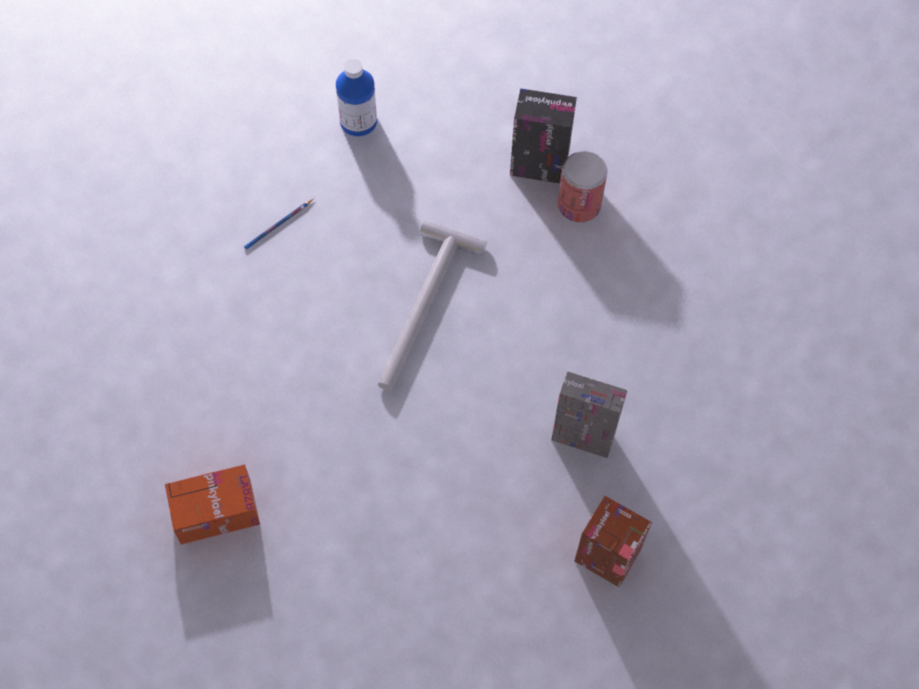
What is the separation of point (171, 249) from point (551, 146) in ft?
2.139

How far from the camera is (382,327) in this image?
2.202 m

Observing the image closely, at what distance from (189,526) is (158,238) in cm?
54.3

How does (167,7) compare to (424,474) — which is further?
(167,7)

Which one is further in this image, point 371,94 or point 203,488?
point 371,94

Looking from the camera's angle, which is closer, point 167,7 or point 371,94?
point 371,94

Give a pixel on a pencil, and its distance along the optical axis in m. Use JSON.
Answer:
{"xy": [277, 224], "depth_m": 2.279}

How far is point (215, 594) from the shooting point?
6.557ft

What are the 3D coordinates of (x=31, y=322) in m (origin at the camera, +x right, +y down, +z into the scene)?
(-0.691, -0.036, 2.199)

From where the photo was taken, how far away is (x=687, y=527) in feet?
6.731

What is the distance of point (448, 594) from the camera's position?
2.002 metres

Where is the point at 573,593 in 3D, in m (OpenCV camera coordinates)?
(0.168, 0.367, 2.004)

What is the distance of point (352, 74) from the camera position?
224.8cm

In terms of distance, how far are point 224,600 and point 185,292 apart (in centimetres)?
52.6

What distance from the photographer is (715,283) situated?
2.245m

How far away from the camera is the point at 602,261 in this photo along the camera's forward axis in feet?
7.418

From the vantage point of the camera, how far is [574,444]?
2097mm

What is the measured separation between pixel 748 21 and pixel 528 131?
0.560 meters
